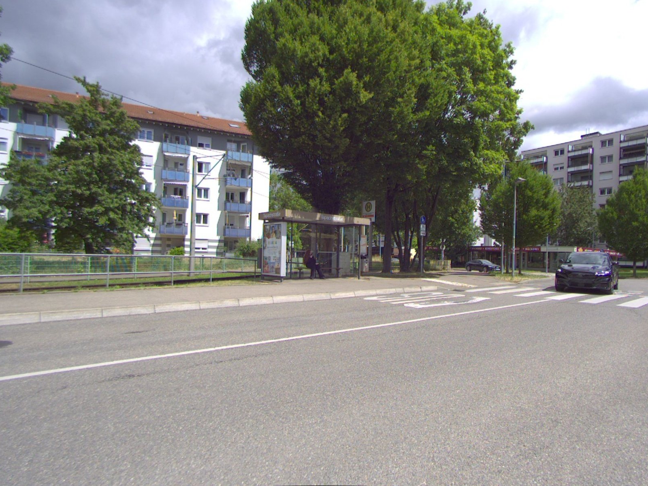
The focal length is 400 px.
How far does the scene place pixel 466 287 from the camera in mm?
15326

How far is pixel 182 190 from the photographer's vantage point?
43734mm

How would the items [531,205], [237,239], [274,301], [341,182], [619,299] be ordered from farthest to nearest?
[237,239], [531,205], [341,182], [619,299], [274,301]

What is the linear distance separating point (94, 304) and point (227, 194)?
3898cm

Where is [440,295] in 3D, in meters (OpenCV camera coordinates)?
(3.64, 1.57, 12.44)

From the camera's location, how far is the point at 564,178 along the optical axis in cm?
7678

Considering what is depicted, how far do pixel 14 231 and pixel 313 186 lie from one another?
21.2 m

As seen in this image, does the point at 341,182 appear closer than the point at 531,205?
Yes

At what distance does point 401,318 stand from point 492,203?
20556 mm

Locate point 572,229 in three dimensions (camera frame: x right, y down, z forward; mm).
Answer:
(41108, -2058, 65792)

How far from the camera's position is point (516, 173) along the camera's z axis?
24.6m

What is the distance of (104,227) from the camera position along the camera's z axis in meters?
25.5

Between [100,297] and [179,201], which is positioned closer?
[100,297]

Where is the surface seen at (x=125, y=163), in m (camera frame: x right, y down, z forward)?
(-10.83, -4.18, 21.81)

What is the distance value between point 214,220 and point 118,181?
21.1 metres

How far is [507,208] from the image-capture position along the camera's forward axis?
25.5 m

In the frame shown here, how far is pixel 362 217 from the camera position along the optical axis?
53.8 feet

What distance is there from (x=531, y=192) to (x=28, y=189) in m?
27.9

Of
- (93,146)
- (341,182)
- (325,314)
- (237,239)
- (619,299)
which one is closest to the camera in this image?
(325,314)

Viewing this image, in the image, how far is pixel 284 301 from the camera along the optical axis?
34.0 feet

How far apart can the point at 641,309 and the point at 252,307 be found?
9905 mm

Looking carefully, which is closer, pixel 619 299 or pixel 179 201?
pixel 619 299

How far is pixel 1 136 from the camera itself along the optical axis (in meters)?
36.2
